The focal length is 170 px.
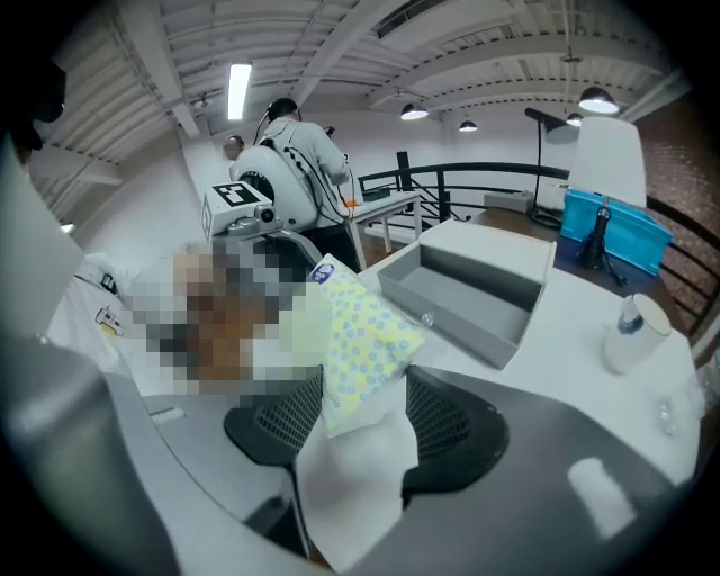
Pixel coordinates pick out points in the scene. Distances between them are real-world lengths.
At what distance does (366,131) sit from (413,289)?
4574mm

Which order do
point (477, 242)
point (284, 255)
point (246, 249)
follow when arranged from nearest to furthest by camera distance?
point (246, 249), point (284, 255), point (477, 242)

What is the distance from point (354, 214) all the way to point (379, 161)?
3.489m

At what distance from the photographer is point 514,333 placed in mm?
188

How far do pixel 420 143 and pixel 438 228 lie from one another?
4.807 meters

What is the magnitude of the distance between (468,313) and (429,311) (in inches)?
2.95

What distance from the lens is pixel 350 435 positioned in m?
0.157

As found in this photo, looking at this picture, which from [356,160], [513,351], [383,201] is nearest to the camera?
[513,351]

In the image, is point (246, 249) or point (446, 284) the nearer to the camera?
point (246, 249)

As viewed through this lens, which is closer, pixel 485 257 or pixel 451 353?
pixel 451 353

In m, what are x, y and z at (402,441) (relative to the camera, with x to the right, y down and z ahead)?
(0.043, 0.166, 0.140)

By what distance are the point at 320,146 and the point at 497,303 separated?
82.0 centimetres

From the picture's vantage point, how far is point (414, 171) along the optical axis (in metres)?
1.737

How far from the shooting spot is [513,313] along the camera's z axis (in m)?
0.210

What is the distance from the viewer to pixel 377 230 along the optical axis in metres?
2.778

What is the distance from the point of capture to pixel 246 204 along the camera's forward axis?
0.614 feet

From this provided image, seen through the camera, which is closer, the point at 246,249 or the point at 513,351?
the point at 513,351

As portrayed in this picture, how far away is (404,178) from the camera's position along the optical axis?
2.877 metres

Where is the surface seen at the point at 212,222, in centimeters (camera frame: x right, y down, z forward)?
(-17.8, -7.5, 15.8)

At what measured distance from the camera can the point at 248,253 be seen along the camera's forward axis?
0.572 ft

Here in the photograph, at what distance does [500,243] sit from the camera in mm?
259

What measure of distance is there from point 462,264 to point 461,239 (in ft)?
0.209

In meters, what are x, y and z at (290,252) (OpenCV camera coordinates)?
(-0.099, -0.045, 0.227)
